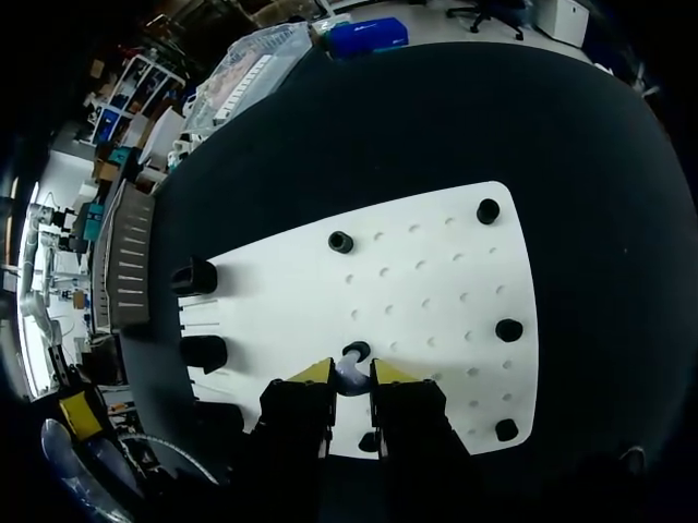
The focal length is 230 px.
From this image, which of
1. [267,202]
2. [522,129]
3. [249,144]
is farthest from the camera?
[249,144]

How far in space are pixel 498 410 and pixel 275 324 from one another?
0.489 ft

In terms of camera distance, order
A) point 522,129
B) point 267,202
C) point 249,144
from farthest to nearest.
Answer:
point 249,144, point 267,202, point 522,129

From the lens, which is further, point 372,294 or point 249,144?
point 249,144

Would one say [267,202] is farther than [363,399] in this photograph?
Yes

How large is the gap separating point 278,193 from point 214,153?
14.6 centimetres

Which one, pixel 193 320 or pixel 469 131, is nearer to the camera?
pixel 469 131

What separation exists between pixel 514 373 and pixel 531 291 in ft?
0.146

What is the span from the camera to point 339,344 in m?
0.128

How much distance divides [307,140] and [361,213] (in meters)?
0.088

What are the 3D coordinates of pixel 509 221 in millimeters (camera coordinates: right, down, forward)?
(84, -28, 101)

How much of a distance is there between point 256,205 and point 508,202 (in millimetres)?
178

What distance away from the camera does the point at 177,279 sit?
0.154 m

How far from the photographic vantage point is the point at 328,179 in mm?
148

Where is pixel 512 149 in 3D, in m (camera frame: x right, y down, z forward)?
(0.101, -0.079, 0.105)

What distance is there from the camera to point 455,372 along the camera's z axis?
0.343 feet

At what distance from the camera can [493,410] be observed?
0.094 meters

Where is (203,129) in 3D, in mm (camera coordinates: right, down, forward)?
(-321, -309, 341)

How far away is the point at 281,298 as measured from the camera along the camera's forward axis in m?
0.144

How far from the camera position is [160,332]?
229mm

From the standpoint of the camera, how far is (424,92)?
12.8 cm

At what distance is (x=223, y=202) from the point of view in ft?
0.619

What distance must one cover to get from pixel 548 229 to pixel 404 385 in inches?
4.60
